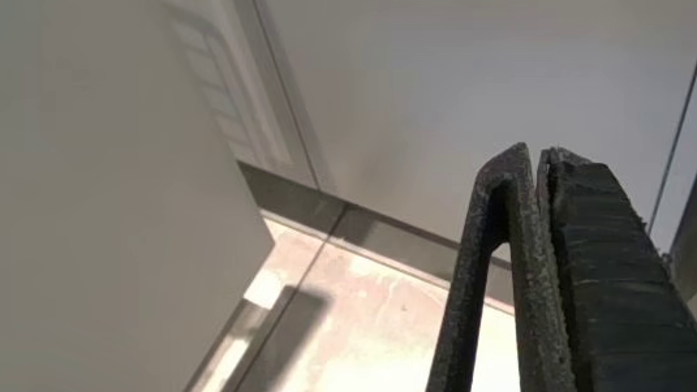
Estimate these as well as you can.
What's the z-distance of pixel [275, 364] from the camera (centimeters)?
87.3 cm

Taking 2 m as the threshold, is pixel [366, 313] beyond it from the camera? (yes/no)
no

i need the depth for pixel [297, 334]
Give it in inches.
34.8 in

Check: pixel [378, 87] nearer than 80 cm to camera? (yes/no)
yes

